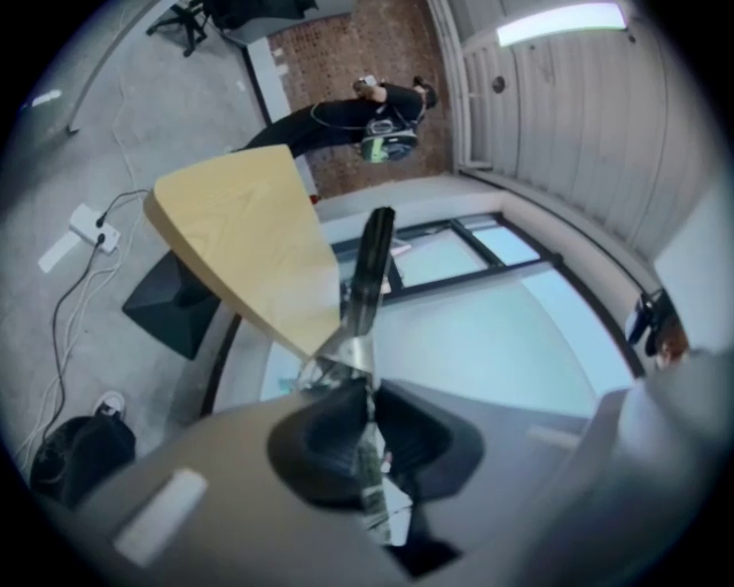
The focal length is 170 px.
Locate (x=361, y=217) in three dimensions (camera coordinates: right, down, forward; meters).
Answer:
(-0.061, -0.677, 1.470)

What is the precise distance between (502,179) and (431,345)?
2.233 m

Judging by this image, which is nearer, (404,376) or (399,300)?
(404,376)

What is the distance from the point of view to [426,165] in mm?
2093

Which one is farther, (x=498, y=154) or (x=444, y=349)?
(x=498, y=154)

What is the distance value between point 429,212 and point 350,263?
0.884 meters

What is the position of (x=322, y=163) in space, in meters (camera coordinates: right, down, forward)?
(-0.614, -1.743, 1.967)

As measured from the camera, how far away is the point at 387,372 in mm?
820

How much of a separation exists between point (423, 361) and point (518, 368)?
0.492 m

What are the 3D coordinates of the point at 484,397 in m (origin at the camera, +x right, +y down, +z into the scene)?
(0.520, 0.469, 0.623)

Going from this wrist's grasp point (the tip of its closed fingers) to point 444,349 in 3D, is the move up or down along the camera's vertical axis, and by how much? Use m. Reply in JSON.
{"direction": "down", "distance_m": 0.242}

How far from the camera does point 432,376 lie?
75.6cm

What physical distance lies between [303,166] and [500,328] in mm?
2750

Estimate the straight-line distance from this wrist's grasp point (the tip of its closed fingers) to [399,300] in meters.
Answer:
1.002

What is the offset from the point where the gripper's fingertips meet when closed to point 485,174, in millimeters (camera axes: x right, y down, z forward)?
(1566, -1647, 1690)

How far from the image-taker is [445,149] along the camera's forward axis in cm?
192.3

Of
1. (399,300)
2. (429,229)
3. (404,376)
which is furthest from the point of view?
(429,229)

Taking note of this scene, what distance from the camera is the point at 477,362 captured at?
0.745 meters

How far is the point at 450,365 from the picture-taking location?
776 millimetres

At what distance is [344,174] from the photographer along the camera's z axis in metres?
2.115

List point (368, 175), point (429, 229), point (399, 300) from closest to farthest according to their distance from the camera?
1. point (399, 300)
2. point (429, 229)
3. point (368, 175)

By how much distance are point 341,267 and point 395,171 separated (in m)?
1.680

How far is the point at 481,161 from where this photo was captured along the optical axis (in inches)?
69.08

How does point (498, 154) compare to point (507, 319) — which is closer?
point (507, 319)

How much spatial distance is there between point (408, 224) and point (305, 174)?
166.8cm

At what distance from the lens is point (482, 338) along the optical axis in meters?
0.827
